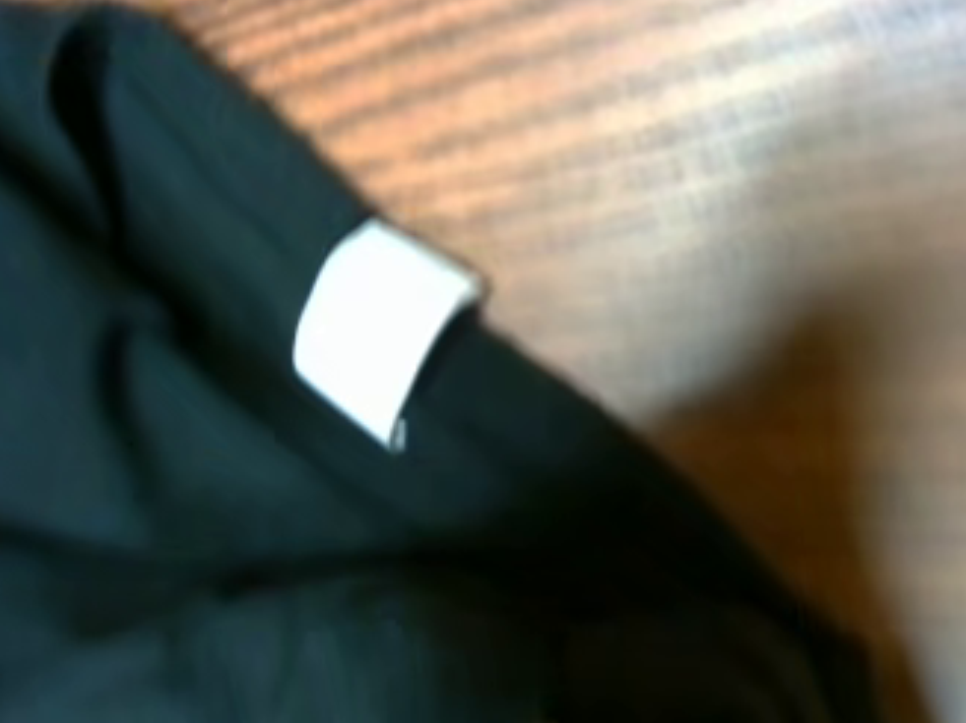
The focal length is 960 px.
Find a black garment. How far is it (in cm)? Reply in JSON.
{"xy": [45, 544], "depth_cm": 20.6}
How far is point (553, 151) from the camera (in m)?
0.178
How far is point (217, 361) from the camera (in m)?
0.193
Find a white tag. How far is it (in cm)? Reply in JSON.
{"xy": [391, 290], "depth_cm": 17.9}
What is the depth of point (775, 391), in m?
0.178
